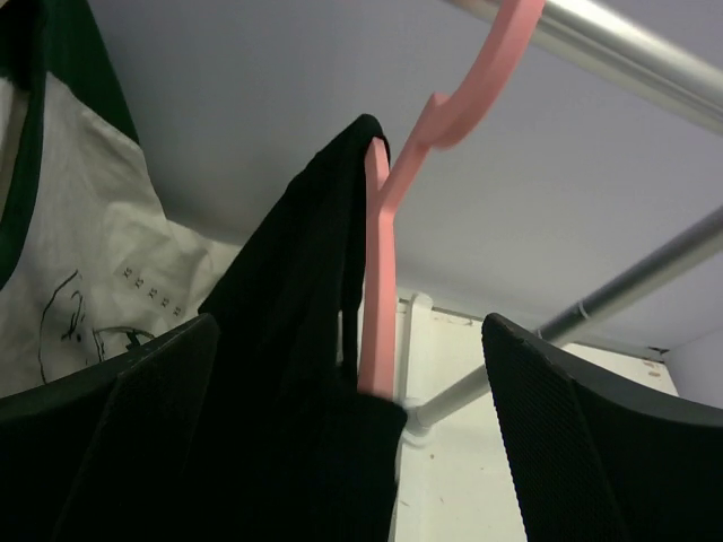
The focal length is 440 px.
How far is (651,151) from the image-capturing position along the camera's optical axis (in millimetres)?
470

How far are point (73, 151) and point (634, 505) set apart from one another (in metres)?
0.386

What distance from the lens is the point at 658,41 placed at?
154mm

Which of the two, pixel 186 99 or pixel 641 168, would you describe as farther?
pixel 641 168

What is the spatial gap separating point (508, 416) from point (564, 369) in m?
0.034

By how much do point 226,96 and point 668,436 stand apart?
43.2cm

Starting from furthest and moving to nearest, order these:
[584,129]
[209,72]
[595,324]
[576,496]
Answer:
1. [584,129]
2. [209,72]
3. [595,324]
4. [576,496]

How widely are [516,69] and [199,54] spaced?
0.280 meters

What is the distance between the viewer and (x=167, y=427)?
4.32 inches

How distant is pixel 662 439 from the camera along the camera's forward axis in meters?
0.065

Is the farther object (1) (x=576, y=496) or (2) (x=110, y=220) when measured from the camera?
(2) (x=110, y=220)

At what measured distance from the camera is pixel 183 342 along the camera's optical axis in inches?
4.63

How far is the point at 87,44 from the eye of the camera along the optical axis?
32.4 centimetres

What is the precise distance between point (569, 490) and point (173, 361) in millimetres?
96

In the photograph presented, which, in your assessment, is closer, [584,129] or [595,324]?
[595,324]

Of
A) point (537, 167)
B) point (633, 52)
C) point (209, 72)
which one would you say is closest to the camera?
point (633, 52)

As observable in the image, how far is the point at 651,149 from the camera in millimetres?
469

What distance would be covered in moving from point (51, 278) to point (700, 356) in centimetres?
100.5

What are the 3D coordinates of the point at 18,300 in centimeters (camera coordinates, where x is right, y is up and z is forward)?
(-20.4, -1.5, 25.3)

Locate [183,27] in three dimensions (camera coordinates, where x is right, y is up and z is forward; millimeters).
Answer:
(-152, 203, 359)

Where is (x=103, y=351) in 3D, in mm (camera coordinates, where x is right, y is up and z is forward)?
(-226, -66, 371)

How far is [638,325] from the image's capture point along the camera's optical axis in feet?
2.581

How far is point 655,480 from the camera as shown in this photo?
0.066m
